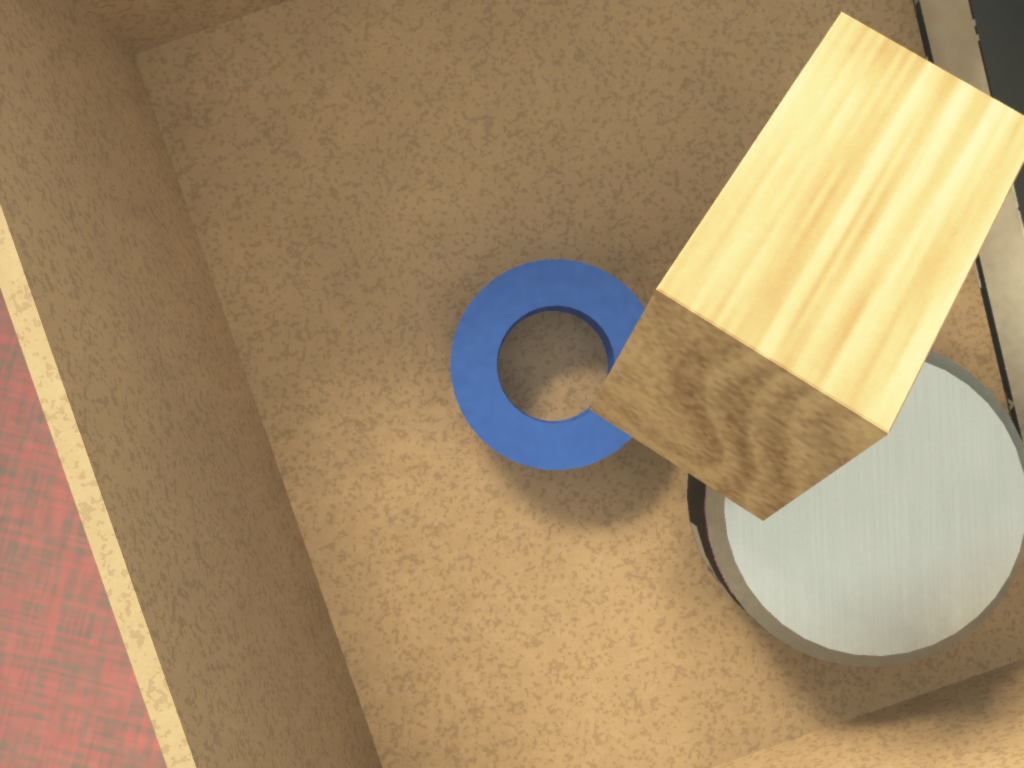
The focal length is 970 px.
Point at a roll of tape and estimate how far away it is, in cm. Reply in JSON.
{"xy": [486, 337], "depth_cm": 26.3}
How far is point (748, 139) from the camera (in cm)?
28.2
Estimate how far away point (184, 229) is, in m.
0.270
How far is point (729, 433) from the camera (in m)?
0.203
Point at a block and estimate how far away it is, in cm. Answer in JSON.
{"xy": [818, 274], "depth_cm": 18.1}
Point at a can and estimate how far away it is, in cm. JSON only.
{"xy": [884, 533], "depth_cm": 24.7}
